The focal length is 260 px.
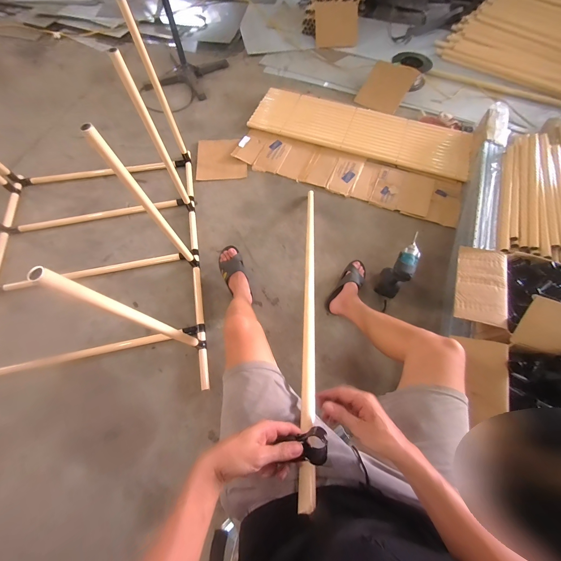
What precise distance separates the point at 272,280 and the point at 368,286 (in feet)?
1.306

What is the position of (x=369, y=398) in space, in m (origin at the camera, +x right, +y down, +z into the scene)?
(0.144, 0.192, 0.431)

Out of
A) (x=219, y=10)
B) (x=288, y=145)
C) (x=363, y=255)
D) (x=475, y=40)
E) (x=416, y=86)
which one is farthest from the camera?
(x=219, y=10)

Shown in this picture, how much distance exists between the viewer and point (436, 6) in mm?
1912

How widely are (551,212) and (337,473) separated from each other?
1233mm

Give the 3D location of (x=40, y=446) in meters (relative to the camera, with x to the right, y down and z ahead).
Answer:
(-0.775, 0.538, 0.856)

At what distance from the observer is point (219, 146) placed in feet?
4.653

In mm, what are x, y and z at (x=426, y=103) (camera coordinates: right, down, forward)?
(906, -1095, 1639)

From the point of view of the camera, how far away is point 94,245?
1.178 meters

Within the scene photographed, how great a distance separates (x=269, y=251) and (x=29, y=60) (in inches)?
86.75

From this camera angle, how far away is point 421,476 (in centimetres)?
37.3

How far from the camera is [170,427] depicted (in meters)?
0.877

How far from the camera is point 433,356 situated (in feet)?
1.925

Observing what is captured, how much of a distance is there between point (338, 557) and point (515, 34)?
2.779m

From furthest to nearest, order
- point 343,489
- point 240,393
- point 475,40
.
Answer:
1. point 475,40
2. point 240,393
3. point 343,489

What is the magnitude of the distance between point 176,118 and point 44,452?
1.625 m

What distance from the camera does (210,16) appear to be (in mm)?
1952

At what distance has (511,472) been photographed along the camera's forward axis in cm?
66.2

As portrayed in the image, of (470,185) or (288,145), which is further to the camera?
(288,145)

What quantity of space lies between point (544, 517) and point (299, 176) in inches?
54.89

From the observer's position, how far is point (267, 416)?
485 millimetres

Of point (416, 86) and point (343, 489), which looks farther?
point (416, 86)
